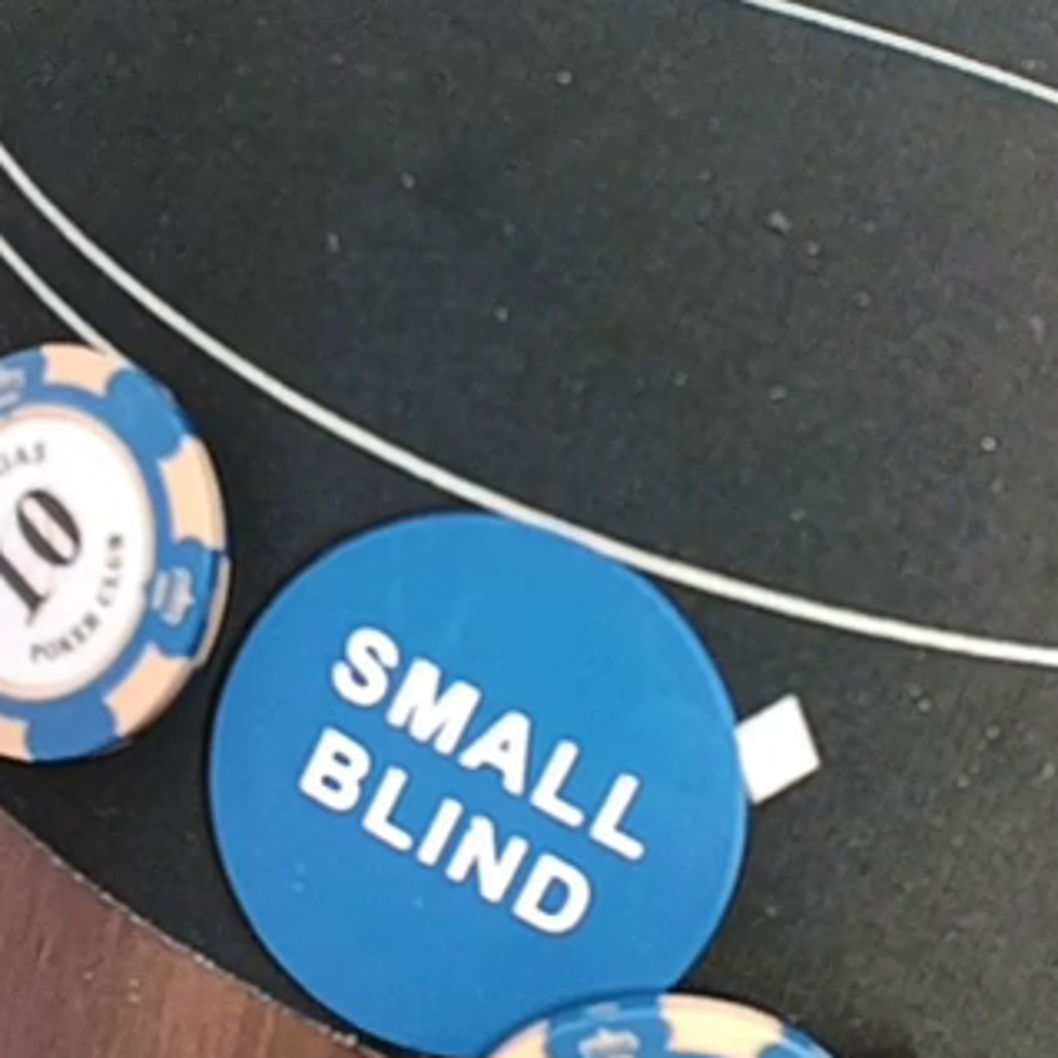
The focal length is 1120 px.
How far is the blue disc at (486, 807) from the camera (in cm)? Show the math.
Real size ≈ 4.5 cm
Opposite edges: (383, 528), (559, 1004)
Size in pixels = √((559 - 383)² + (1004 - 528)²) = 507 px
Depth = focal length · real size / size in pixels = 1120 · 4.5 / 507 = 9.9 cm
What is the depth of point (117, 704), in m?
0.094
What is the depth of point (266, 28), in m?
0.105
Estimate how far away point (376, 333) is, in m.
0.101
